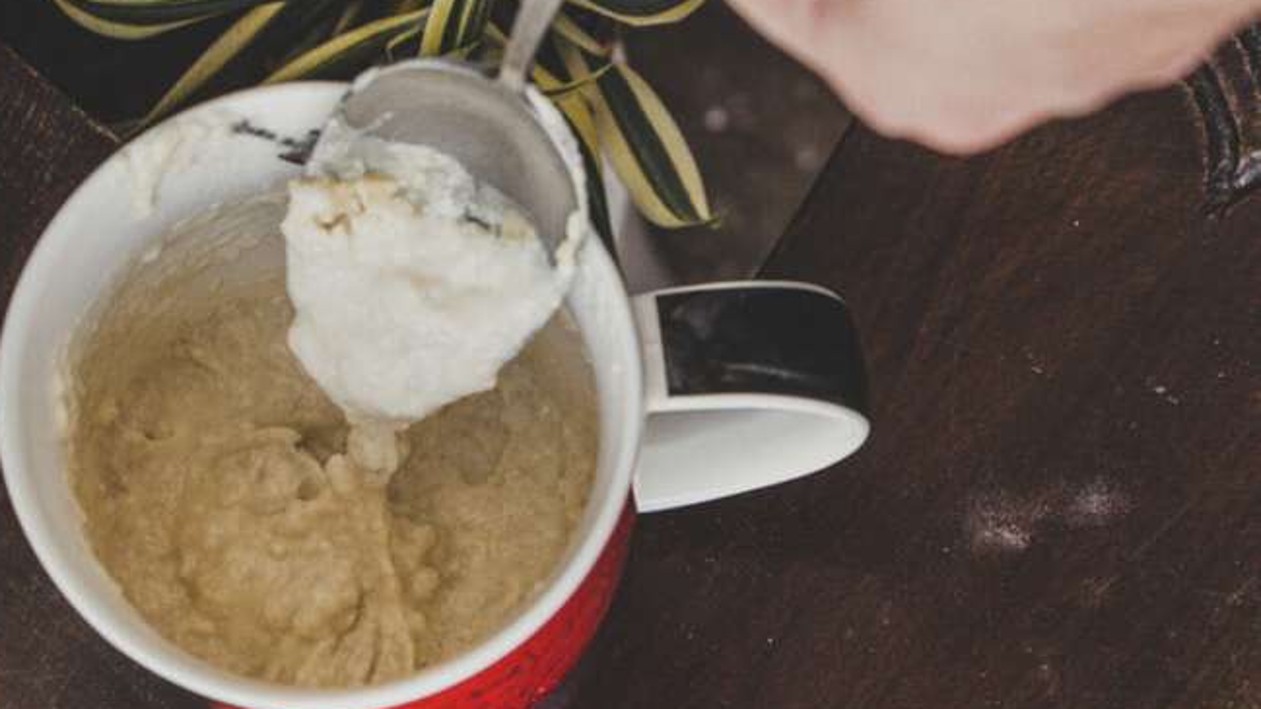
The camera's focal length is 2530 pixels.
Q: How wide is the white batter on spoon where the fingers would close on it? Measure in cm.
A: 3.6 cm.
Q: Could you tell me whether the white mug interior would fit into a gap 16 cm wide?
A: Yes.
Q: How far do you reckon the spoon bowl located at (x=478, y=135) is from the white batter on spoon located at (x=408, y=278)? Measure in cm.
A: 2.2 cm.
Q: Q: distance between the white mug interior located at (x=135, y=230) and the red mug located at (x=655, y=434)? Measure in cm.
A: 7.9 cm.
